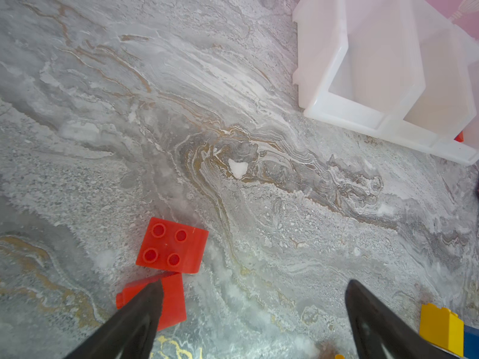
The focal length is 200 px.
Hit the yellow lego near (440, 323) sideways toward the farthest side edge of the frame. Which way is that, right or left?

left

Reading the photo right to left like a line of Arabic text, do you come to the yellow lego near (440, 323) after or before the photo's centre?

before

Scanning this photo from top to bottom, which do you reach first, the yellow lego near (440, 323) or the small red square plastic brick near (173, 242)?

the small red square plastic brick

